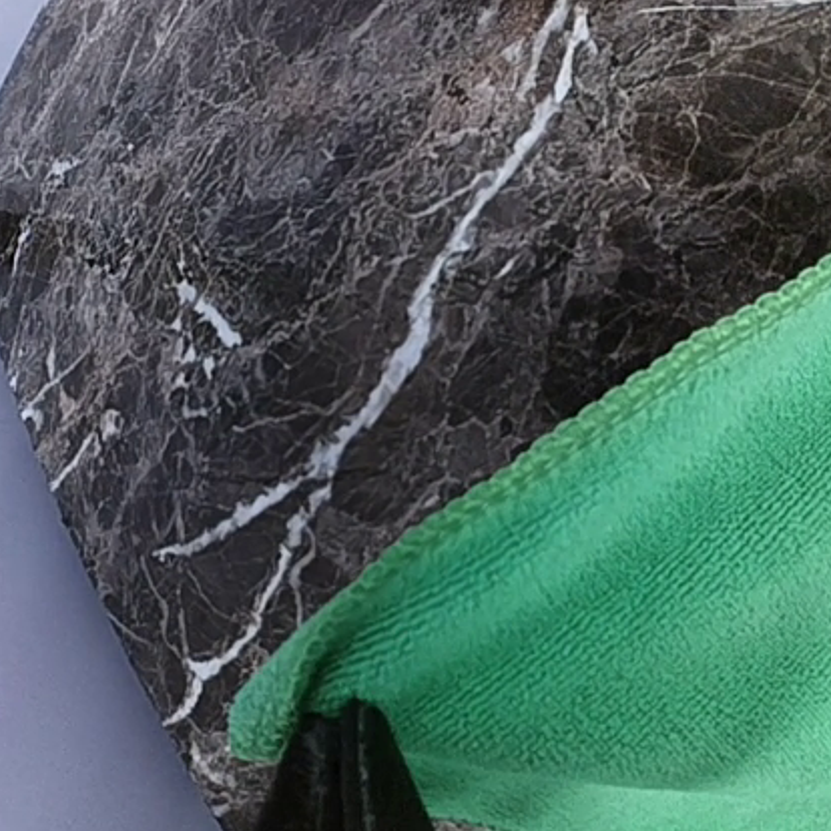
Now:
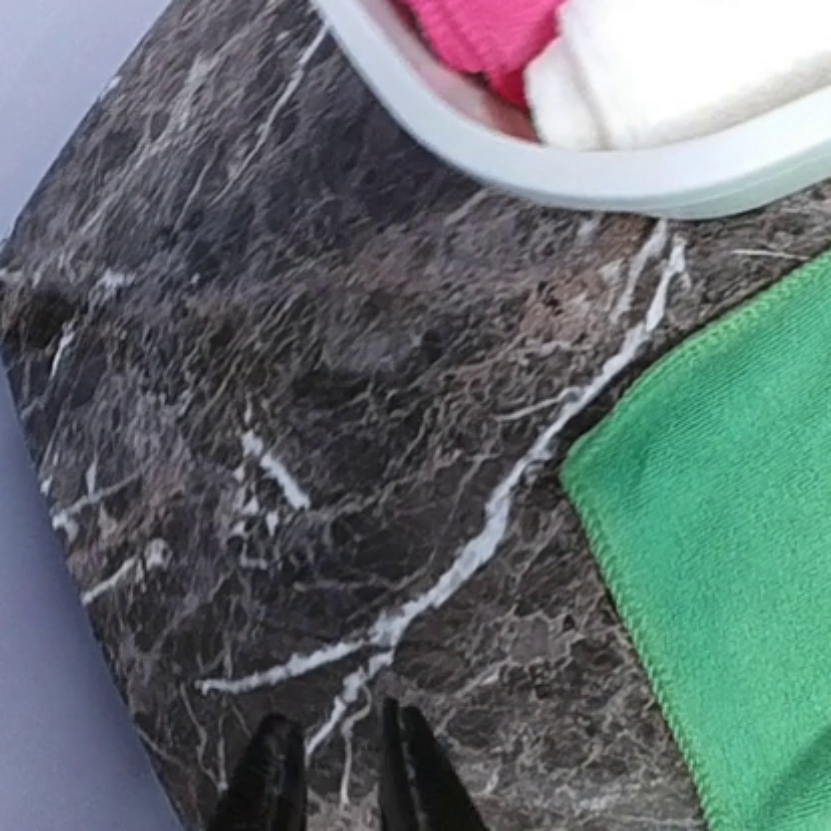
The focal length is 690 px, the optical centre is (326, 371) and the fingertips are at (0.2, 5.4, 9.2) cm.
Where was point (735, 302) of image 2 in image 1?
[646, 60]
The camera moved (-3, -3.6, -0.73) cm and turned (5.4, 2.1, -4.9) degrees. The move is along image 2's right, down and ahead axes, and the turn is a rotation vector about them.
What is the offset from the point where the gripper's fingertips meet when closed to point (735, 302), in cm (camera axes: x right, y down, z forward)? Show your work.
Match in image 1: (646, 60)
Lens distortion: too large to triangulate
Depth by eye ≈ 15.8 cm
Right of the camera ≈ 10.7 cm
Down from the camera ≈ -1.8 cm
Offset = (right, down, depth) − fingertips = (10.7, -1.8, 15.8) − (0.2, 5.4, 9.2) = (10.5, -7.2, 6.6) cm
Between the fingers? no
